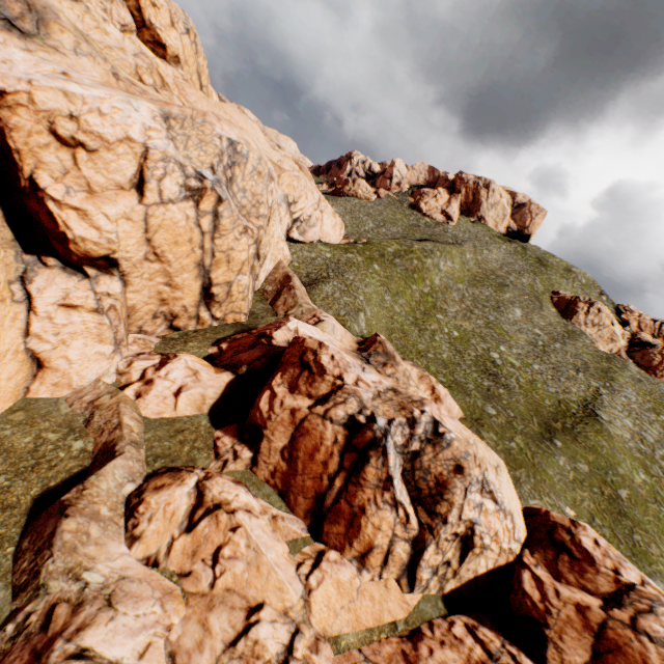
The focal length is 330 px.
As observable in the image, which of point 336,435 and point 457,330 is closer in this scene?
point 336,435

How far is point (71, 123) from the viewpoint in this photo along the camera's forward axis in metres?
16.8

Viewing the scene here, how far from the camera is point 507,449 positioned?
28.9 metres

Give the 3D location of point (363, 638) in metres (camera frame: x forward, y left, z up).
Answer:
(13.75, -1.31, -12.70)

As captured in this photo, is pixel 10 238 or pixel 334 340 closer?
pixel 10 238

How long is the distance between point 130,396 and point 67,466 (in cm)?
505

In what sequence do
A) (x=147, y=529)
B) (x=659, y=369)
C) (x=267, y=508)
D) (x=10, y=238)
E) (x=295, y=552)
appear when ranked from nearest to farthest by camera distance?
(x=147, y=529) < (x=295, y=552) < (x=267, y=508) < (x=10, y=238) < (x=659, y=369)

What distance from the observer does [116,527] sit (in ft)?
44.2

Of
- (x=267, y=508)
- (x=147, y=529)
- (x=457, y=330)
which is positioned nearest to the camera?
(x=147, y=529)

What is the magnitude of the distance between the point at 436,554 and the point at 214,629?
10107 millimetres

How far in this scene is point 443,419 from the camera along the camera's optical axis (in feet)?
65.1

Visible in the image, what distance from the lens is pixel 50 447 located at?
51.1 ft

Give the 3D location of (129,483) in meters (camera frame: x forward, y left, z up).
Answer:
(14.99, 9.16, -6.86)

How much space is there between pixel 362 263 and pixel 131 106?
31.5 m

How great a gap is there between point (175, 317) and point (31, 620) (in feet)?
61.2

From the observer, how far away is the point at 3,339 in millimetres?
16766

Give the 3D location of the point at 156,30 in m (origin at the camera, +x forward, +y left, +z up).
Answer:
(35.25, 18.67, 32.00)

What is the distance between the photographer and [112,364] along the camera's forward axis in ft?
66.3

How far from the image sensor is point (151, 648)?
1061 cm

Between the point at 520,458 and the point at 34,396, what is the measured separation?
34.5 metres

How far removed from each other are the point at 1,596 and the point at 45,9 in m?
33.4

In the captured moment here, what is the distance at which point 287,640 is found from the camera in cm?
1213

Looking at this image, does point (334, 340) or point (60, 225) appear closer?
point (60, 225)
